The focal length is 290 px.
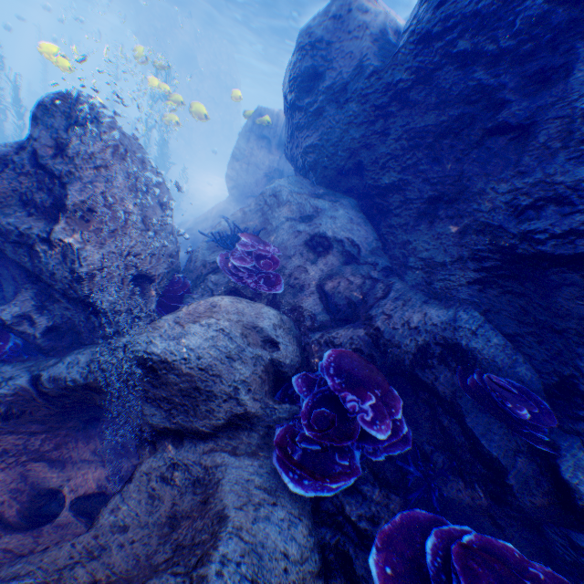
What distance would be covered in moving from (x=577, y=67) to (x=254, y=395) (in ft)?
16.8

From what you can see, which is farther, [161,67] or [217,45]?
[217,45]

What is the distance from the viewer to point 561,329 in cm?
318

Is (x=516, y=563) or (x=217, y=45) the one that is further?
(x=217, y=45)

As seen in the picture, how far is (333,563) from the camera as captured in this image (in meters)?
2.65

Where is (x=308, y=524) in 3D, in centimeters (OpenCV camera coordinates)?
(16, 220, 276)

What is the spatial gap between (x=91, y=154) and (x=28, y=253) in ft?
4.97

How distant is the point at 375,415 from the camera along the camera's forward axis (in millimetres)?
2939

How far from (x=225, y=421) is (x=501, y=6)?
5.85 meters

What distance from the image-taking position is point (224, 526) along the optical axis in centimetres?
238

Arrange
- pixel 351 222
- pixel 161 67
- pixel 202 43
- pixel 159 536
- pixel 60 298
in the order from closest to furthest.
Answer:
pixel 159 536, pixel 60 298, pixel 351 222, pixel 161 67, pixel 202 43

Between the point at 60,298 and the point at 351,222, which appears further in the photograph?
the point at 351,222

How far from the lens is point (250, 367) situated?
343 centimetres

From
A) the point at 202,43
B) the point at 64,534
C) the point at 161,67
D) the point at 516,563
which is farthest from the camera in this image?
the point at 202,43

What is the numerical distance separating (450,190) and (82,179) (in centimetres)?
513

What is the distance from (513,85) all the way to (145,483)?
6269mm

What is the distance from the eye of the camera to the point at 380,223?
18.7ft

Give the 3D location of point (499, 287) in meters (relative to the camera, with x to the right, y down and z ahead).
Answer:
(2.58, -0.05, 3.63)

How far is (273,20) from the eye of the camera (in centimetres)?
2100

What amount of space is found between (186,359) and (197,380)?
0.25m

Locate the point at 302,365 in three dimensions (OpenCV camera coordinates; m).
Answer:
(0.15, 1.07, 4.27)

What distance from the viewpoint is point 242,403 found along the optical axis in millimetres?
3275

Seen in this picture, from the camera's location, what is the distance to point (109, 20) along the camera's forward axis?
131 feet
